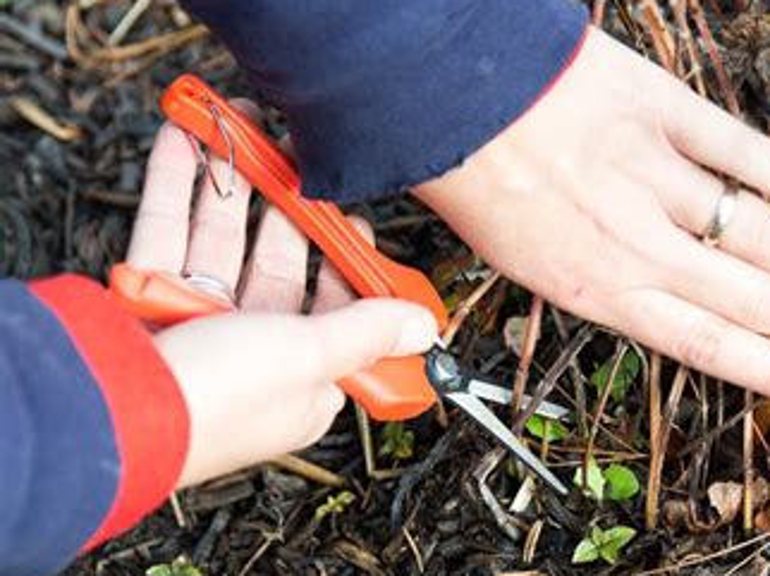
Prompt: Tell me the distance from the viewpoint to the red cuff at <125, 397>. Report lengths in cm.
Response: 71.4 cm or so.

Prompt: which is bigger between the silver ring on finger at <720, 216> and the pruning shears at <343, 252>
Response: The pruning shears is bigger.

Prompt: Ignore everything else; how wide is the pruning shears at <343, 252> in cm?
Response: Somewhere near 6.9 cm.

